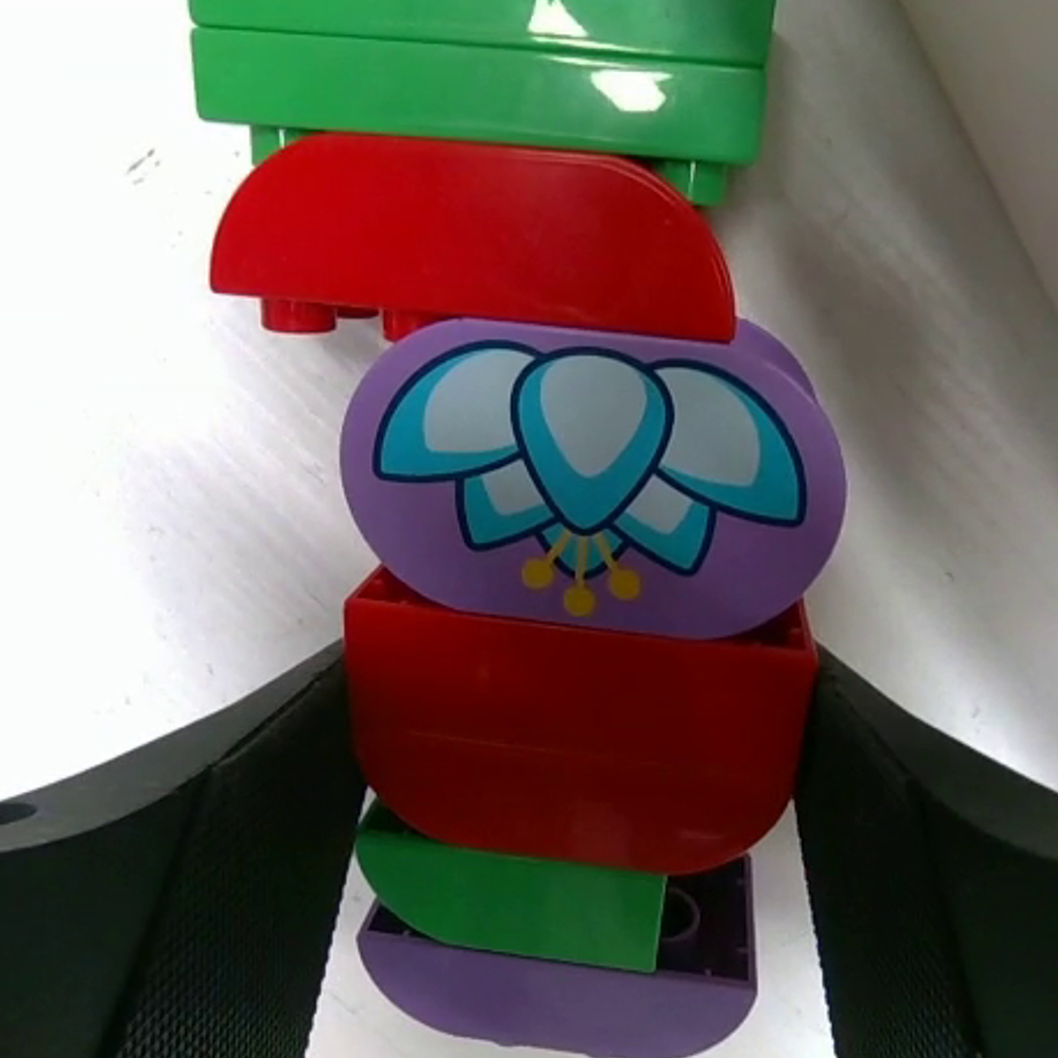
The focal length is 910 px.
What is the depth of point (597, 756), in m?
0.124
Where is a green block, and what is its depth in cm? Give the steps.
Pixel: (504, 902)
Endpoints: (357, 857), (658, 938)
Size in the image = sqrt((658 - 357)^2 + (938 - 857)^2) = 312 px
Real size ≈ 4.8 cm
Depth = focal length * real size / size in the image = 910 * 4.8 / 312 = 14.0 cm
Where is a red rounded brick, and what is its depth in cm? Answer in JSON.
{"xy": [574, 763], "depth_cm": 12.5}
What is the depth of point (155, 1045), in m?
0.079
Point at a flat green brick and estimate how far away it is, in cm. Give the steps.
Pixel: (481, 70)
Endpoints: (194, 72), (760, 118)
Size in the image = sqrt((760 - 194)^2 + (118 - 72)^2) = 568 px
Real size ≈ 6.3 cm
Depth = focal length * real size / size in the image = 910 * 6.3 / 568 = 10.1 cm
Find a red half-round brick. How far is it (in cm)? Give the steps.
Pixel: (470, 232)
Endpoints: (218, 225), (725, 264)
Size in the image = sqrt((725 - 218)^2 + (264 - 225)^2) = 508 px
Real size ≈ 5.9 cm
Depth = focal length * real size / size in the image = 910 * 5.9 / 508 = 10.6 cm
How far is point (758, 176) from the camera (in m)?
0.126
